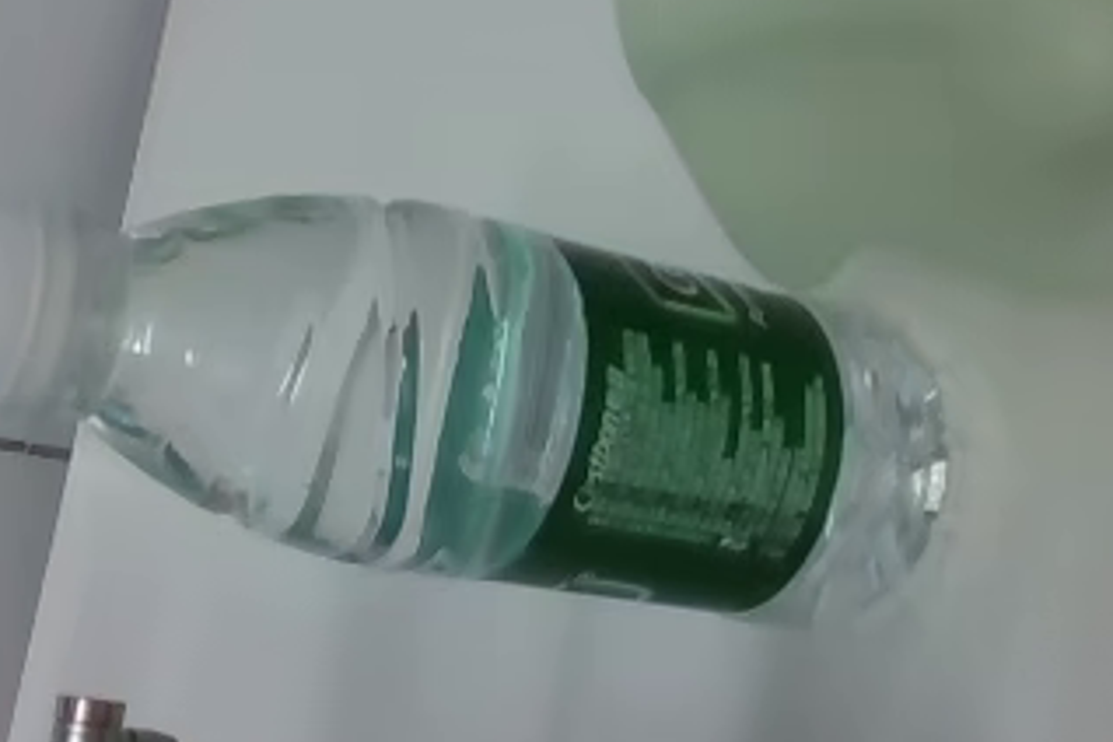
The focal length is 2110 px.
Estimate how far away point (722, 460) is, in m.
0.347
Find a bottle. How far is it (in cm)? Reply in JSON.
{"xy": [400, 386], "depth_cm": 32.4}
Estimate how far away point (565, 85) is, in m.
0.527
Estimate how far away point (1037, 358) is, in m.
0.367
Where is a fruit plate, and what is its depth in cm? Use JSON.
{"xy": [901, 43], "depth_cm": 38.3}
